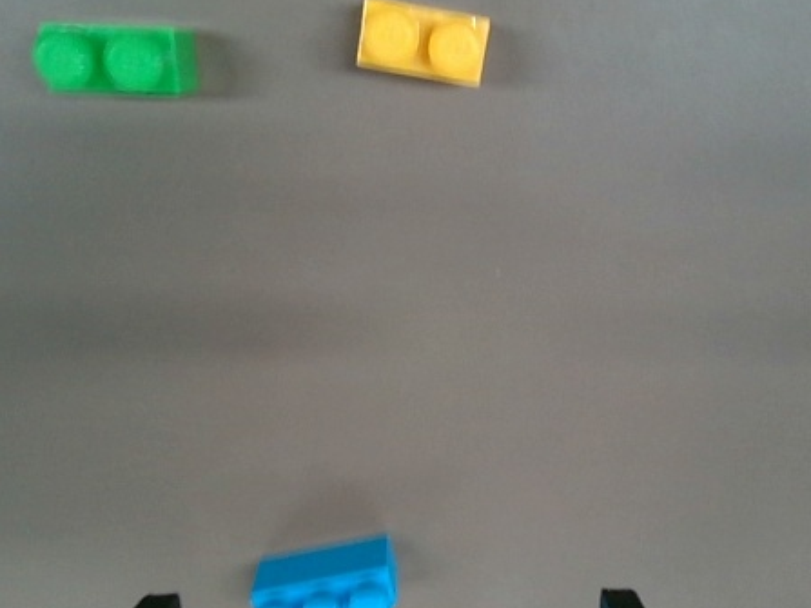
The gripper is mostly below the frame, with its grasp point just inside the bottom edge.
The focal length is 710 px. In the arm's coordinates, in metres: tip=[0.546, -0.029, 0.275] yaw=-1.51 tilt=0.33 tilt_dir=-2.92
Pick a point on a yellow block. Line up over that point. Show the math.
Yellow block: at (407, 39)
Where the gripper would land: (395, 256)
Error right in the image ≈ 0.010 m
Error up in the image ≈ 0.121 m
Image right, in the arm's axes = (cos(yaw), sin(yaw)) = (cos(-1.51), sin(-1.51)) = (0.061, -0.998)
Image up, in the arm's axes = (-sin(yaw), cos(yaw)) = (0.998, 0.061)
Move = error right × image right + error up × image up = 0.010 × (0.061, -0.998) + 0.121 × (0.998, 0.061) = (0.121, -0.003) m
Goal = tip + move = (0.546, -0.029) + (0.121, -0.003) = (0.667, -0.032) m
Length of the move = √(0.121² + (-0.003)²) = 0.121 m
Already lined up (within 0.02 m)? 0.121 ≥ 0.02, so no
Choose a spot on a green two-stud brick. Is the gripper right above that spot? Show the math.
Green two-stud brick: at (80, 58)
Where the gripper would land: (395, 256)
Error right in the image ≈ -0.141 m
Error up in the image ≈ 0.115 m
Image right, in the arm's axes = (cos(yaw), sin(yaw)) = (cos(-1.51), sin(-1.51)) = (0.061, -0.998)
Image up, in the arm's axes = (-sin(yaw), cos(yaw)) = (0.998, 0.061)
Move = error right × image right + error up × image up = -0.141 × (0.061, -0.998) + 0.115 × (0.998, 0.061) = (0.106, 0.148) m
Goal = tip + move = (0.546, -0.029) + (0.106, 0.148) = (0.652, 0.119) m
Length of the move = √(0.106² + 0.148²) = 0.182 m
Lined up (within 0.02 m)? 0.182 ≥ 0.02, so no
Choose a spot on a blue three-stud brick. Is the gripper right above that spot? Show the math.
Blue three-stud brick: at (318, 585)
Where the gripper would land: (395, 256)
Error right in the image ≈ -0.059 m
Error up in the image ≈ -0.215 m
Image right, in the arm's axes = (cos(yaw), sin(yaw)) = (cos(-1.51), sin(-1.51)) = (0.061, -0.998)
Image up, in the arm's axes = (-sin(yaw), cos(yaw)) = (0.998, 0.061)
Move = error right × image right + error up × image up = -0.059 × (0.061, -0.998) + (-0.215) × (0.998, 0.061) = (-0.218, 0.046) m
Goal = tip + move = (0.546, -0.029) + (-0.218, 0.046) = (0.328, 0.017) m
Length of the move = √((-0.218)² + 0.046²) = 0.223 m
Lined up (within 0.02 m)? 0.223 ≥ 0.02, so no
